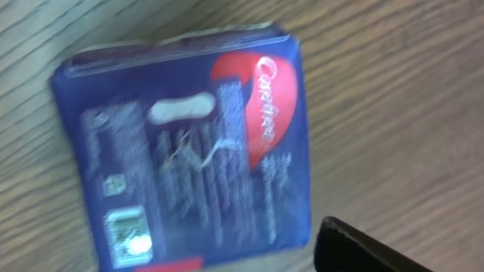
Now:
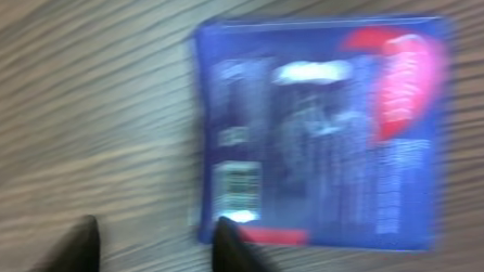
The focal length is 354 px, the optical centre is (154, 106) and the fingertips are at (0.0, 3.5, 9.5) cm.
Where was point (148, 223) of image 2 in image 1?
[36, 258]
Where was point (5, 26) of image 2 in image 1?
out of view
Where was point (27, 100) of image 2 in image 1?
out of view
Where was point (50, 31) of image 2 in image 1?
out of view
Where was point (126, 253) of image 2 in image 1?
out of view
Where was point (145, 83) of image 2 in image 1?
out of view
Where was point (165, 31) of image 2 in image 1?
out of view
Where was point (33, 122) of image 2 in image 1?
out of view
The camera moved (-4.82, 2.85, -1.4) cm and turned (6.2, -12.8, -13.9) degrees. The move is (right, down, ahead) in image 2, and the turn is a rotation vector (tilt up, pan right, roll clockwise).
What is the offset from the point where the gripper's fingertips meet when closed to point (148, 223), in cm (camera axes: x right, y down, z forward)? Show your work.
Same point in image 1: (36, 258)
Lens distortion: small
Without the rotation = (36, 258) rotated by (-6.2, 12.8, 13.9) degrees = (78, 271)
Disparity in x = 78 - 148 = -70 px
Pixels from centre = 78 - 154 = -76 px
Depth = (focal length * move right - pixels from centre * move ahead) / disparity = (354 * (-4.82) - (-76) * (-1.4)) / (-70) = (-1706.28 - 106.4) / (-70) = -1812.68 / (-70) = 25.9 cm
Right of the camera = (x - centre x) * depth / focal length = (148 - 154) * 25.9 / 354 = -0.4 cm
Down from the camera = (y - centre y) * depth / focal length = (223 - 106) * 25.9 / 354 = 8.6 cm
Offset = (right, down, depth) - fingertips = (-0.4, 8.6, 25.9) - (0.0, 3.5, 9.5) = (-0.4, 5.1, 16.4) cm
Would closing now pinch that exact spot? no
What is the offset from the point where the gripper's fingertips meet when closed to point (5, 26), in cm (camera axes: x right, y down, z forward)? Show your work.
Same point in image 1: out of view, so can't triangulate
Estimated depth: about 26.0 cm
Right of the camera = (x - centre x) * depth / focal length = (5 - 154) * 26.0 / 354 = -10.9 cm
Down from the camera = (y - centre y) * depth / focal length = (26 - 106) * 26.0 / 354 = -5.9 cm
Offset = (right, down, depth) - fingertips = (-10.9, -5.9, 26.0) - (0.0, 3.5, 9.5) = (-10.9, -9.4, 16.5) cm
Would closing now pinch that exact spot? no
